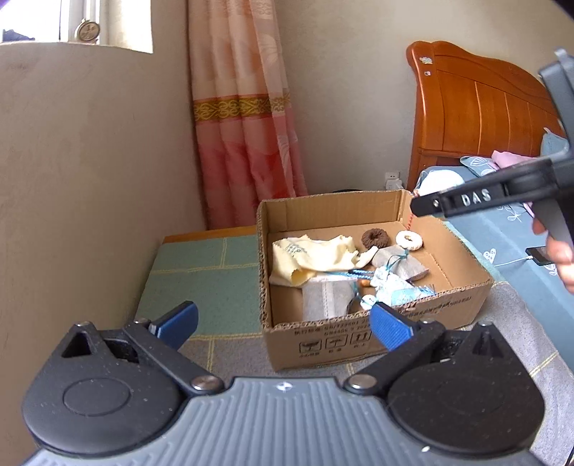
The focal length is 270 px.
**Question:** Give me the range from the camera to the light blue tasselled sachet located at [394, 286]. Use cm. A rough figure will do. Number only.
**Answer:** 28

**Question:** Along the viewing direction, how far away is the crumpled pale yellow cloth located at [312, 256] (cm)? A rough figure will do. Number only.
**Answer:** 36

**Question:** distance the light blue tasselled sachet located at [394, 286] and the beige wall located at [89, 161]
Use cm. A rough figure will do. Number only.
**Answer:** 39

